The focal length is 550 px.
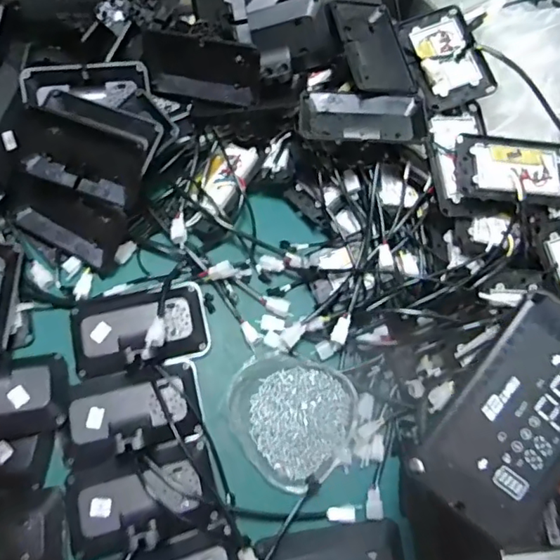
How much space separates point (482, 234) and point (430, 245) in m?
0.065

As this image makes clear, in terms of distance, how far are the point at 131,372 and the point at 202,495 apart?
0.159 metres

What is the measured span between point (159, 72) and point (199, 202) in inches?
7.39

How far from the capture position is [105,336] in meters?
0.653

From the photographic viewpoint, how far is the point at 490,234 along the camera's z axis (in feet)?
2.273

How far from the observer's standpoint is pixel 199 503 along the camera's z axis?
2.003 ft

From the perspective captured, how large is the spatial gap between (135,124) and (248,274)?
0.819ft

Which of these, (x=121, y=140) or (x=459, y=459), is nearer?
(x=459, y=459)

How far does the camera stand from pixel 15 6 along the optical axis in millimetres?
703

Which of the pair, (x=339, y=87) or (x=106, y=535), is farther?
(x=339, y=87)

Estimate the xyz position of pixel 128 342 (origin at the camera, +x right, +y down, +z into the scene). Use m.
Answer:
(-0.182, 0.074, 0.661)

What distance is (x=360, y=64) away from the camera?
28.34 inches

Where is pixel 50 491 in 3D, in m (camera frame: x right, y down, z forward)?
(-0.253, 0.232, 0.615)

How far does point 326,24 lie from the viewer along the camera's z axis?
28.08 inches

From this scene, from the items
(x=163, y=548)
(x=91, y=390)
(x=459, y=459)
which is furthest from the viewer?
(x=91, y=390)

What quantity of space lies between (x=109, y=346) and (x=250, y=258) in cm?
20.7

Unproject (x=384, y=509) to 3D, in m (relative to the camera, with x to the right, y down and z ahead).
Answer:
(0.116, 0.255, 0.624)

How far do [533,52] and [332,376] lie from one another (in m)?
0.491

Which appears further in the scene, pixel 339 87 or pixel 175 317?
pixel 339 87

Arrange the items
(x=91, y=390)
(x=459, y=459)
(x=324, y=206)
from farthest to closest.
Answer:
(x=324, y=206), (x=91, y=390), (x=459, y=459)

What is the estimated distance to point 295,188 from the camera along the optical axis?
750mm

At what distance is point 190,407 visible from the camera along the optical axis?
634 millimetres

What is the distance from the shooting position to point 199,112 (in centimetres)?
74.0
